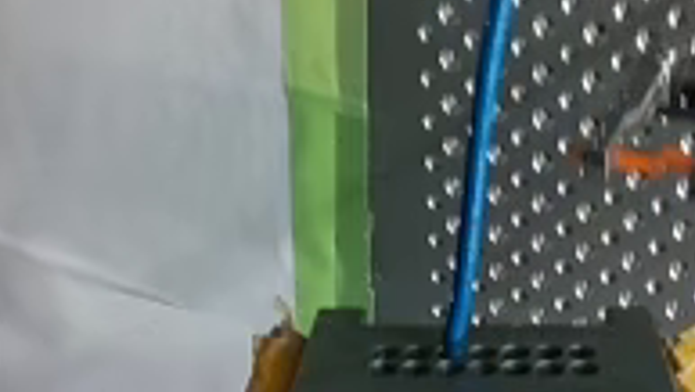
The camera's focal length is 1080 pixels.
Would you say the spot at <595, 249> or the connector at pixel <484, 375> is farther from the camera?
Of the spot at <595, 249> and the connector at pixel <484, 375>, the more distant from the viewpoint is the spot at <595, 249>.
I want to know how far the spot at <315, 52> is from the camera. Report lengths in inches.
The distance from the camera to the spot at <315, 52> is 18.3 in.
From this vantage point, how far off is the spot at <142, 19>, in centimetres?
The spot at <142, 19> appears at a camera distance of 50.8 cm.
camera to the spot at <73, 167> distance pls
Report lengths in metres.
The distance from the camera to the spot at <73, 167> is 0.587 m.
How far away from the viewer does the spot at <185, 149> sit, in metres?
The spot at <185, 149> appears at a camera distance of 0.536 m.
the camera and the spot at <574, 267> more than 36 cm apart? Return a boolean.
true
